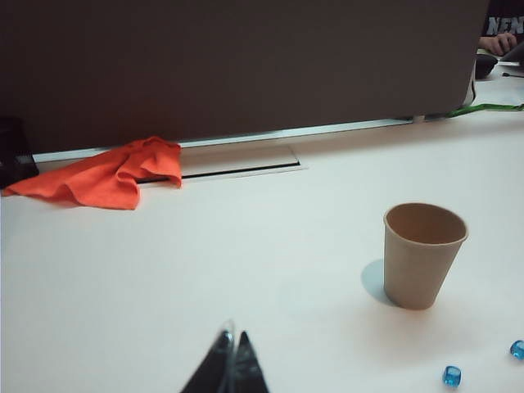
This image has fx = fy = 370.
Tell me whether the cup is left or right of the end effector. right
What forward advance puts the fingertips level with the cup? 10.4 inches
